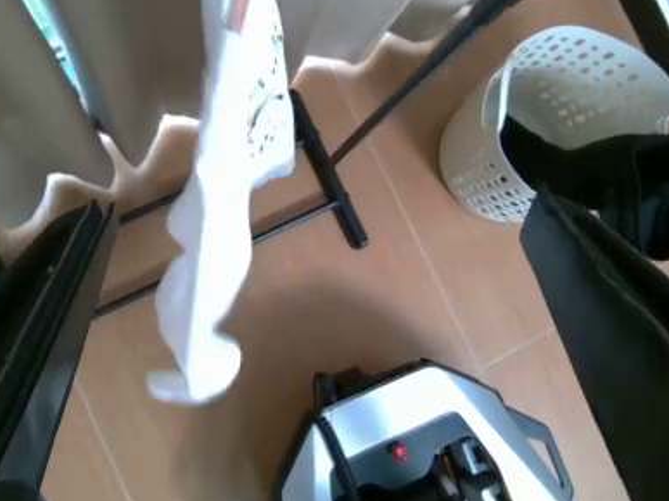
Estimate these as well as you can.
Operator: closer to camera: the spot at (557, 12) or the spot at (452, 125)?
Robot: the spot at (452, 125)
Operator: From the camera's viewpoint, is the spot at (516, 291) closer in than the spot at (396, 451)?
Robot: no
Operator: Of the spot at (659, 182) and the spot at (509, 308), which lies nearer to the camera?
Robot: the spot at (659, 182)
